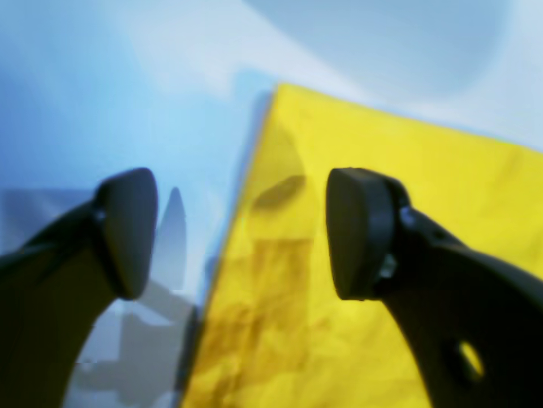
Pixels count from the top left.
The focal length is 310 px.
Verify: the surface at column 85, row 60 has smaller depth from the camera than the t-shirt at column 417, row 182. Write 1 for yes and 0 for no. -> 1
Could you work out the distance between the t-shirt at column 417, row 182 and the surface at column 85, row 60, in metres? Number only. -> 0.159
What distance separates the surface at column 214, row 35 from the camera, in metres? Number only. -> 0.132
